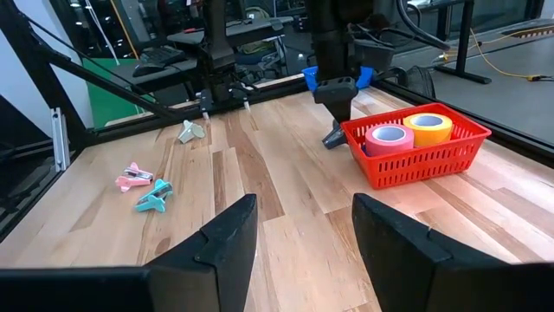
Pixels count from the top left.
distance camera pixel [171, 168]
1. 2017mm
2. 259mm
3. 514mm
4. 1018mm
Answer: 3
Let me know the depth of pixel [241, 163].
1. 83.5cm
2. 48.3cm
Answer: 2
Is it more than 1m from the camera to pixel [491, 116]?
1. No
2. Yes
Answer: 2
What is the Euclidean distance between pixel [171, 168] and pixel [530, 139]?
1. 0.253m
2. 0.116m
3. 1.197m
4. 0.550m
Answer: 4
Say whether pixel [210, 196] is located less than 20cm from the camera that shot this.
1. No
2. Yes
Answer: 1
